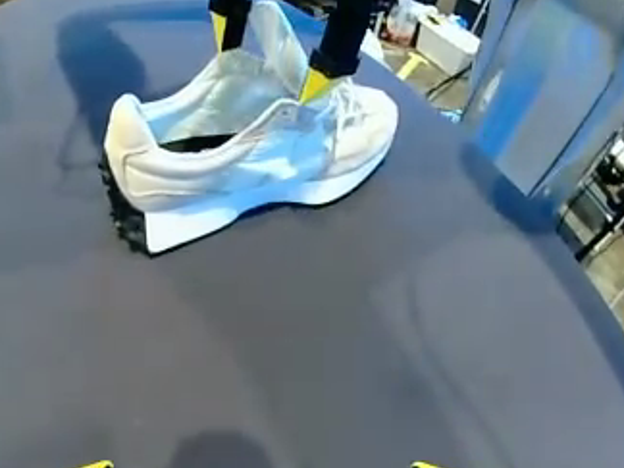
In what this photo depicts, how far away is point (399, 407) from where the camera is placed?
0.28 meters

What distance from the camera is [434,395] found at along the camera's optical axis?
0.28 metres

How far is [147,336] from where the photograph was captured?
0.897 ft

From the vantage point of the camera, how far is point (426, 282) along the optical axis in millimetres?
347

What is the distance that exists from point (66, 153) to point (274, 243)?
252 mm

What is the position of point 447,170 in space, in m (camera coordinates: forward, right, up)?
(0.446, 0.155, 0.077)

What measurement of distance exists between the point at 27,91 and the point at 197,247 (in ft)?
1.26

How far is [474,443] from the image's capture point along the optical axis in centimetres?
26.7

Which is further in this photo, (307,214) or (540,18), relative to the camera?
(540,18)

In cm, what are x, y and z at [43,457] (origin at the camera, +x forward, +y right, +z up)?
(20.3, -18.4, -14.6)

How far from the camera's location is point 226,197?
0.32 m

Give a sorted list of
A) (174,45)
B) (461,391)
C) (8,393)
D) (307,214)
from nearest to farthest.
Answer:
(8,393)
(461,391)
(307,214)
(174,45)

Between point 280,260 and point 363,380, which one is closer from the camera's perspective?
point 363,380

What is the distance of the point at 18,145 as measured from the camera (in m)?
0.38

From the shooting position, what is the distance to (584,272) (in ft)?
1.33

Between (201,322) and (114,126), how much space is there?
157 mm

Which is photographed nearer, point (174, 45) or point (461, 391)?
point (461, 391)

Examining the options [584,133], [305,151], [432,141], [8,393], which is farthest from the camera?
[584,133]

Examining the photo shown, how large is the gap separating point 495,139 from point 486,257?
1.575ft

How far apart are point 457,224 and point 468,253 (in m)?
0.04

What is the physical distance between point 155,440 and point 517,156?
0.80 meters

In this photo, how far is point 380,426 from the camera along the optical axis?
0.866 ft

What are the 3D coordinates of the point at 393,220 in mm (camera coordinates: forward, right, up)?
(383, 78, 14)
